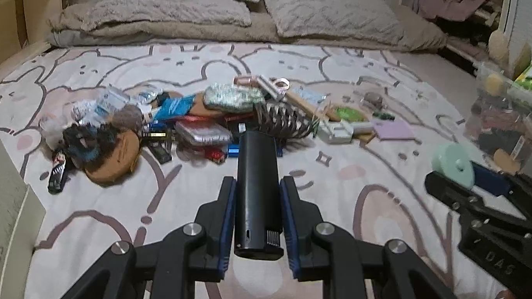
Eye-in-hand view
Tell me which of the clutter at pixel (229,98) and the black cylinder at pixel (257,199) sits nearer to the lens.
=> The nearer one is the black cylinder.
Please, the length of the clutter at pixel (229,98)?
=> close to 10.6cm
